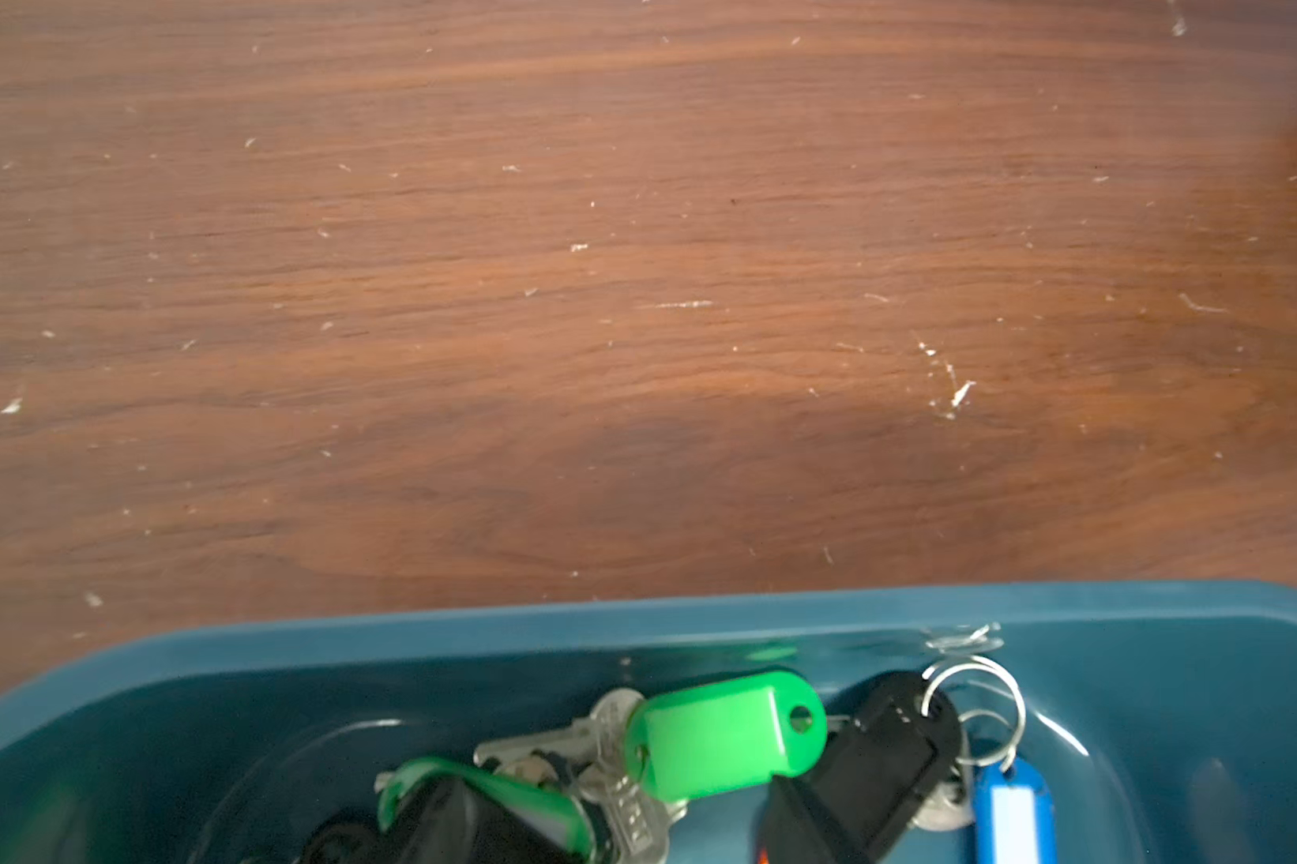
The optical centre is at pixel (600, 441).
Operator: Report x, y, z in metres for the blue tag, relative to the camera, with axes x right, y up, z forward.
Robot: (0.099, -0.071, 0.129)
Operator: Estimate the camera-relative 3D coordinates of the green-tagged key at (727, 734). Units: metres. Axes: x right, y up, z forward.
Robot: (0.028, -0.054, 0.123)
